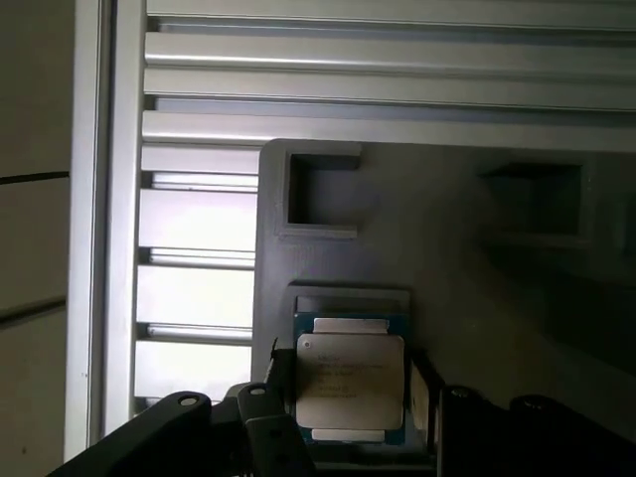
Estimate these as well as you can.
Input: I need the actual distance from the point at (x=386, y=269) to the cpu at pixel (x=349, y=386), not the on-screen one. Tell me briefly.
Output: Close to 2.4 inches.
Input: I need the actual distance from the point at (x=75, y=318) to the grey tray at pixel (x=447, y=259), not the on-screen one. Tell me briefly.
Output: Around 7.6 inches, point to point.
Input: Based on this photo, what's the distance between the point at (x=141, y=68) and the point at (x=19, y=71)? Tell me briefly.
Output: 44.6 inches
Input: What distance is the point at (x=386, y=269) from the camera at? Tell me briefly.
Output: Estimated at 7.6 inches.
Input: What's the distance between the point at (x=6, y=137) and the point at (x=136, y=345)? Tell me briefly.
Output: Straight line: 45.0 inches.
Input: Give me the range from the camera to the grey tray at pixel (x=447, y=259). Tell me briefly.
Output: About 7.6 inches from the camera.
